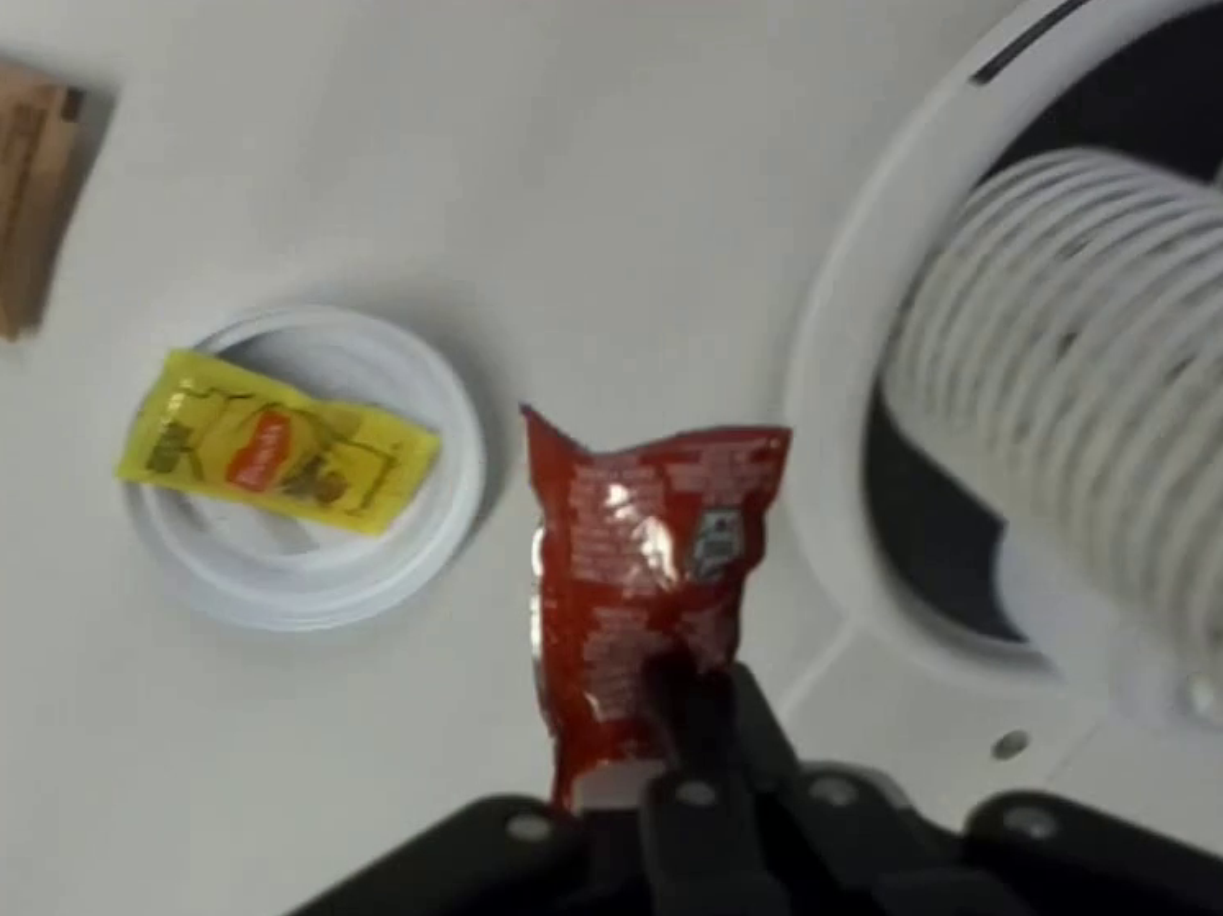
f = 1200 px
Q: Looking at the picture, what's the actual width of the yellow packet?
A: 3.4 cm.
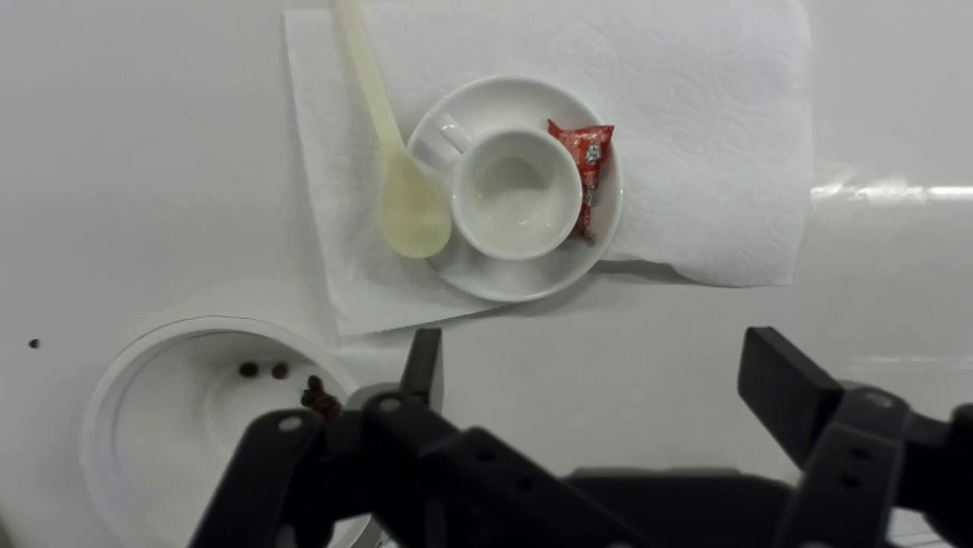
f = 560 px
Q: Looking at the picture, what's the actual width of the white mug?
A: 6.7 cm.
